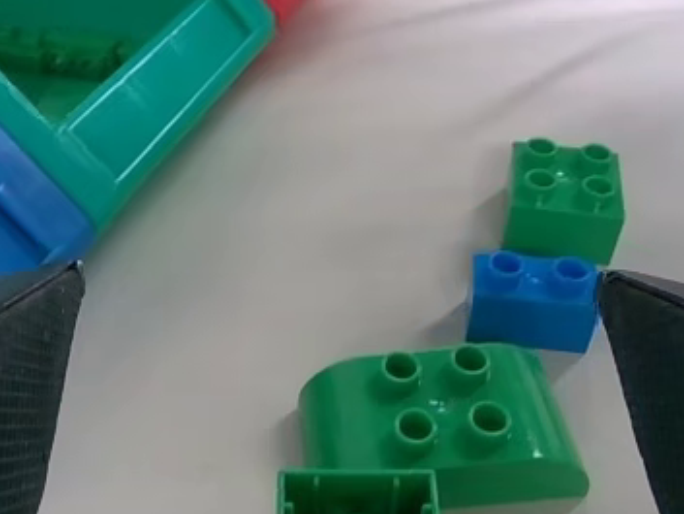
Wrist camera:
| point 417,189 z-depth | 26.0 centimetres |
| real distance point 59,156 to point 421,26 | 19.4 centimetres |
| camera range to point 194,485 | 18.2 centimetres |
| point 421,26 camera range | 33.7 centimetres |
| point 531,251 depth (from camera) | 23.2 centimetres |
